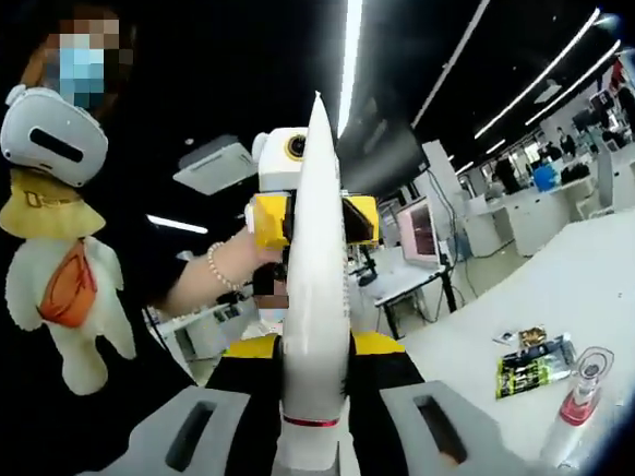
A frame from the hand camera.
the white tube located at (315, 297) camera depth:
3.4 inches
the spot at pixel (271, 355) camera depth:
3.3 inches
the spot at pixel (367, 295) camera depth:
30.7 inches
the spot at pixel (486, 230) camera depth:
116.3 inches
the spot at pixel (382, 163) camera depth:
29.1 inches
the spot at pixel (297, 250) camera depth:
3.7 inches
